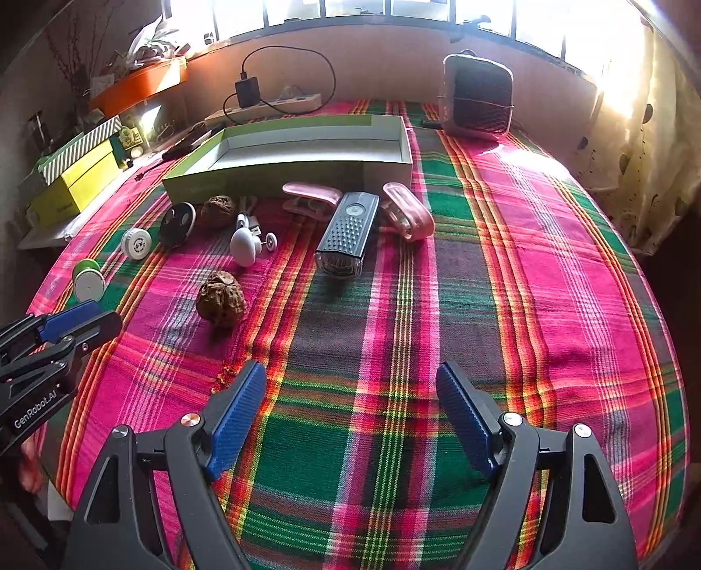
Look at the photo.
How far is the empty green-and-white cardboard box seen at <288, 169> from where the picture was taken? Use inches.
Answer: around 7.8 in
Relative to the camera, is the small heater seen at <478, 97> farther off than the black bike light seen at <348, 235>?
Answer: yes
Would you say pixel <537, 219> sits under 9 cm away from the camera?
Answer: no
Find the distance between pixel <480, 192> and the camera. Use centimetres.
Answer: around 22.3 cm
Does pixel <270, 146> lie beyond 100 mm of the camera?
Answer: yes
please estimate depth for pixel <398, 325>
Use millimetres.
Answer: around 141 mm
